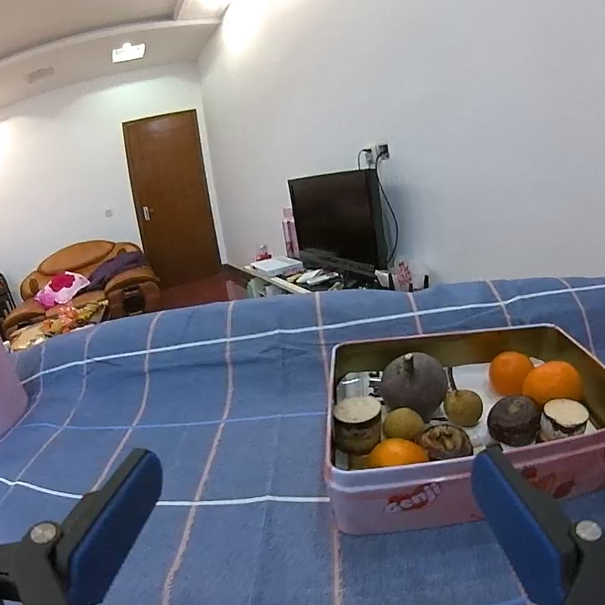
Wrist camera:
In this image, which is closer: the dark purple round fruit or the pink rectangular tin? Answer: the pink rectangular tin
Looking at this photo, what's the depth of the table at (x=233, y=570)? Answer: 17.1 cm
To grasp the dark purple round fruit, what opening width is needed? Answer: 4.9 cm
